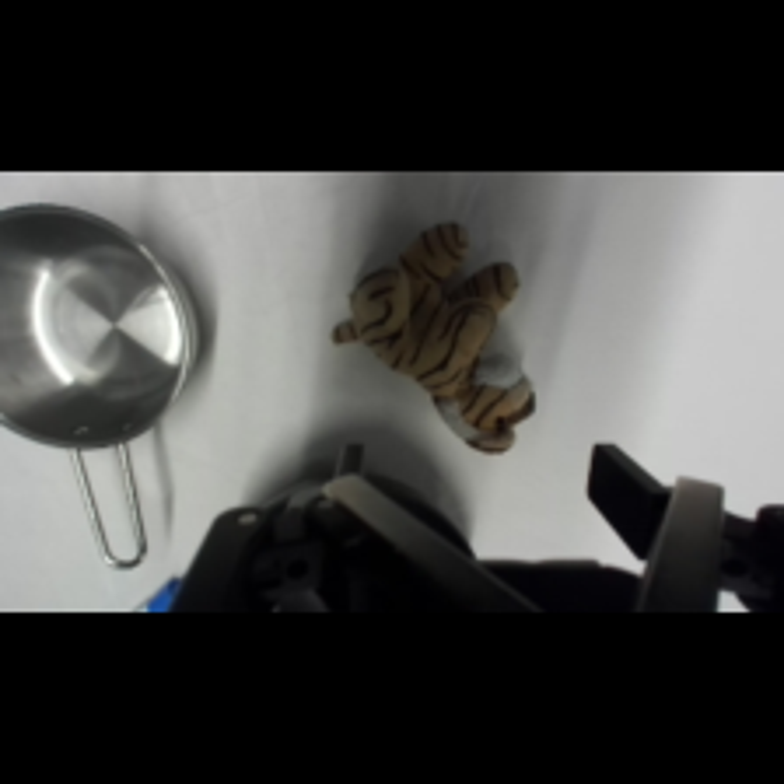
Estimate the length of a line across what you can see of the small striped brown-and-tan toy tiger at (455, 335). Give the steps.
Real size ≈ 9.1 cm
Endpoints: (419, 384), (510, 264)
Size in the image = √((510 - 419)² + (384 - 264)²) = 151 px
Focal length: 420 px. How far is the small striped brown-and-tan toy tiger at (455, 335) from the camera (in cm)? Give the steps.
Depth = focal length · real size / size in the image = 420 · 9.1 / 151 = 25.3 cm
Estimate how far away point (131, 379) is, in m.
0.287
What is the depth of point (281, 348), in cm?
28.9
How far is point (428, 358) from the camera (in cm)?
23.6
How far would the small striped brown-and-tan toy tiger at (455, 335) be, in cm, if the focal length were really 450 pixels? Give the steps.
Depth = focal length · real size / size in the image = 450 · 9.1 / 151 = 27.1 cm
